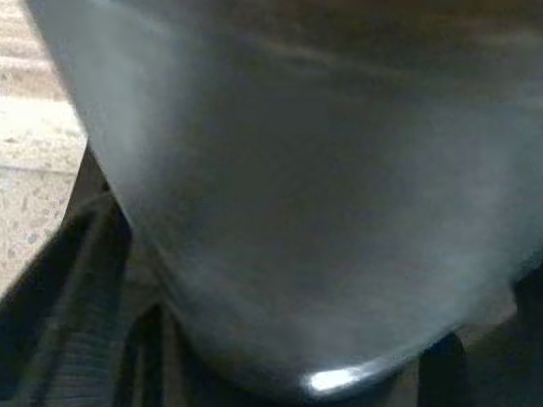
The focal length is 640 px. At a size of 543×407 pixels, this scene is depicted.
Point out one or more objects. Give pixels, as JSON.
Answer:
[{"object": "dark cup", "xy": [345, 158]}]

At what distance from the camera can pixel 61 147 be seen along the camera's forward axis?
0.224 meters

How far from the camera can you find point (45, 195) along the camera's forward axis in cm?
23.4

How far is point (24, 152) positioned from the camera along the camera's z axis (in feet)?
0.752

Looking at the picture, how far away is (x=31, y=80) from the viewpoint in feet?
0.679

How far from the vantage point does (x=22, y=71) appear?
0.682ft
